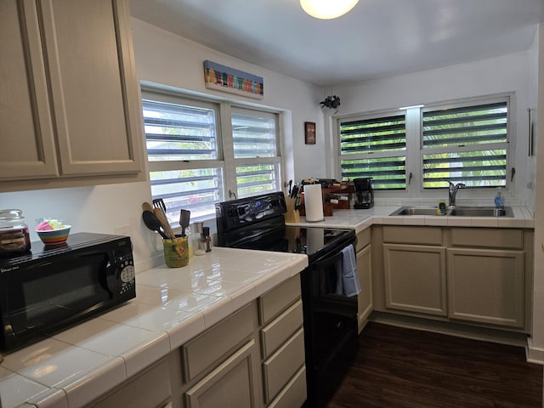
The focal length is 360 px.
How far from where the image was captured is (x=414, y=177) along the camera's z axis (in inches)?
131

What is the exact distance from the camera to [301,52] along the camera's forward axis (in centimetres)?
241

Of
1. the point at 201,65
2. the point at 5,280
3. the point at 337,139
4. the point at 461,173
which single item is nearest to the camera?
the point at 5,280

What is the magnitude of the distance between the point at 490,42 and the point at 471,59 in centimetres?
43

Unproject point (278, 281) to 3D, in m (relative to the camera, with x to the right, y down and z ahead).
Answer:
(0.03, 0.33, 1.50)

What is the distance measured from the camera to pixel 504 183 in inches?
117

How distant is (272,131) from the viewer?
3.08 meters

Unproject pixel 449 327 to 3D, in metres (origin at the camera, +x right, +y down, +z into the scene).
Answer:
(1.34, 0.93, 2.68)

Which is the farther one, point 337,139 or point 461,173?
point 337,139

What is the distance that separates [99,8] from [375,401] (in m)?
2.22

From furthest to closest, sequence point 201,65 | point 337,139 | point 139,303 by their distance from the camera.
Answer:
1. point 337,139
2. point 201,65
3. point 139,303

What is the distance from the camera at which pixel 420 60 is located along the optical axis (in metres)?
2.80

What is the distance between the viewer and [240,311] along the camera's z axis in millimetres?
1345

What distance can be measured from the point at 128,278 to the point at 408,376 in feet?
5.88

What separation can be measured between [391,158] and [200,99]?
1.98m

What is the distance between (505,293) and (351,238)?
114cm

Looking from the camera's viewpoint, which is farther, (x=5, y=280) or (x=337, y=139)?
(x=337, y=139)

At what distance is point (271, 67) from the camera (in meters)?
2.73

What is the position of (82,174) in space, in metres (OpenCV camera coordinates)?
(-0.61, -0.09, 1.14)

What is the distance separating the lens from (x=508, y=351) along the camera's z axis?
238cm

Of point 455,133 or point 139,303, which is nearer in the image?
point 139,303

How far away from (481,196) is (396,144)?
86 cm

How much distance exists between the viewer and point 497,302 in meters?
2.42
